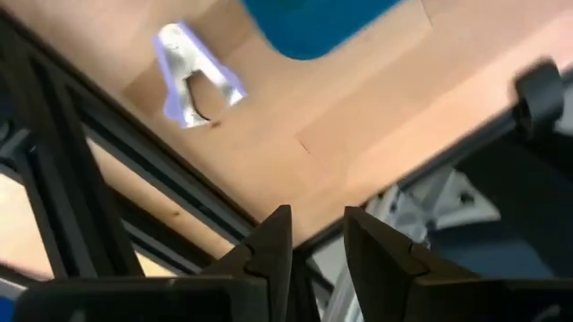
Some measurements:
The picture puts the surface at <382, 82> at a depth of 21.0 centimetres.
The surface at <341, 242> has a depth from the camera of 25.4 centimetres.
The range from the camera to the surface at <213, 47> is 18.0 centimetres.
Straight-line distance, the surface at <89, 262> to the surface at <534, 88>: 31.2 centimetres.
